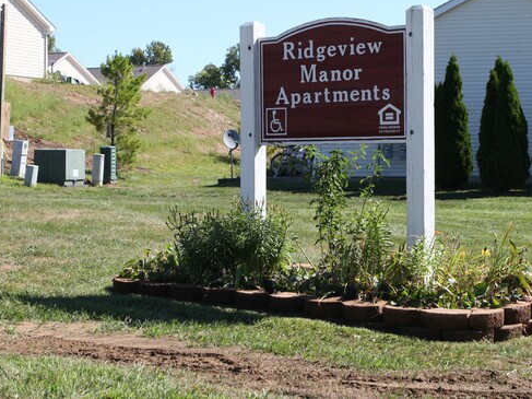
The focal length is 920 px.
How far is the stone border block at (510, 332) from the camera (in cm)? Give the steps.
Opposite edges: (494, 335), (523, 329)
Real span ≈ 22.9 cm
Span in pixels = √((523 − 494)² + (335 − 329)²) = 30 px
Distance = focal length × real span ÷ span in pixels = 920 × 22.9 ÷ 30 = 702.3 cm
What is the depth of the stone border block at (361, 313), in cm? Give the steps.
Opposite edges: (342, 311), (382, 313)
Real span ≈ 32.1 cm
Span in pixels = √((382 − 342)² + (313 − 311)²) = 40 px
Distance = focal length × real span ÷ span in pixels = 920 × 32.1 ÷ 40 = 738.3 cm
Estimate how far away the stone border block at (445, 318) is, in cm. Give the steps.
Opposite edges: (420, 319), (468, 319)
Real span ≈ 36.1 cm
Span in pixels = 468 − 420 = 48 px
Distance = focal length × real span ÷ span in pixels = 920 × 36.1 ÷ 48 = 691.9 cm
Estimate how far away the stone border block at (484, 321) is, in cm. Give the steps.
Opposite edges: (469, 320), (504, 319)
Real span ≈ 26.4 cm
Span in pixels = √((504 − 469)² + (320 − 319)²) = 35 px
Distance = focal length × real span ÷ span in pixels = 920 × 26.4 ÷ 35 = 693.9 cm
